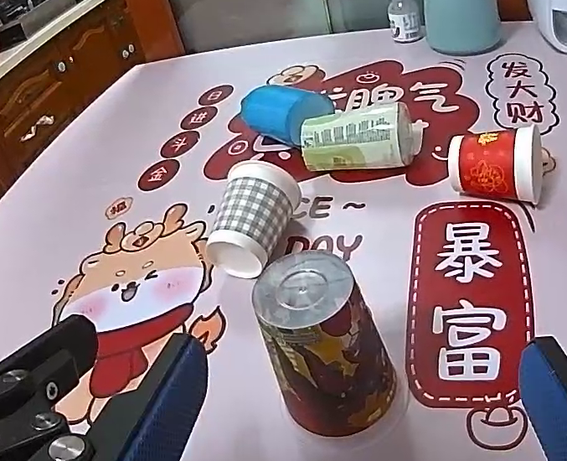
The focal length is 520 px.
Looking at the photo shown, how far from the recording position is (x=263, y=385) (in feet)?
1.22

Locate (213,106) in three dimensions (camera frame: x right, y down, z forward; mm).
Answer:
(-107, -185, 755)

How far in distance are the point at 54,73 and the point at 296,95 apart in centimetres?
149.9

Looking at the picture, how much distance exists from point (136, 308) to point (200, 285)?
0.220 ft

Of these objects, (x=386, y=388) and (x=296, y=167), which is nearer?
(x=386, y=388)

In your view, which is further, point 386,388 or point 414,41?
point 414,41

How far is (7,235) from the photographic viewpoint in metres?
0.64

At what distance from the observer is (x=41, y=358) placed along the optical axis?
0.458 feet

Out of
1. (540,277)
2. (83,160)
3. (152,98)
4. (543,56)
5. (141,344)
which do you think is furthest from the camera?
(152,98)

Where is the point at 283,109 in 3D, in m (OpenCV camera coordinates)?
(-0.002, -0.134, 0.564)

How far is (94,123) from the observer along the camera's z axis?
837mm

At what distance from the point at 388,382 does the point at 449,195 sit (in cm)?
22.3

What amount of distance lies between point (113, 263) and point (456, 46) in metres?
0.55

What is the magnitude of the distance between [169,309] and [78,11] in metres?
1.78

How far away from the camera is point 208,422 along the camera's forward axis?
358mm

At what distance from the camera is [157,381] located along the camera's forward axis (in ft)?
0.35

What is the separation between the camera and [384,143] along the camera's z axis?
484 mm

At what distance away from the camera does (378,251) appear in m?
0.44

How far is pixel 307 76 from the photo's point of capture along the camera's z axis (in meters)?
0.75

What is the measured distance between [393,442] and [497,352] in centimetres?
9.9

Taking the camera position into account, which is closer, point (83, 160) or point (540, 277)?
point (540, 277)

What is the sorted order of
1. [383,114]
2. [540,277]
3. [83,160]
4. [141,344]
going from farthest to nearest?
[83,160] > [383,114] > [141,344] > [540,277]

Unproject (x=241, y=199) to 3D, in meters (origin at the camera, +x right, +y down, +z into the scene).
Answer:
(-0.036, -0.027, 0.444)
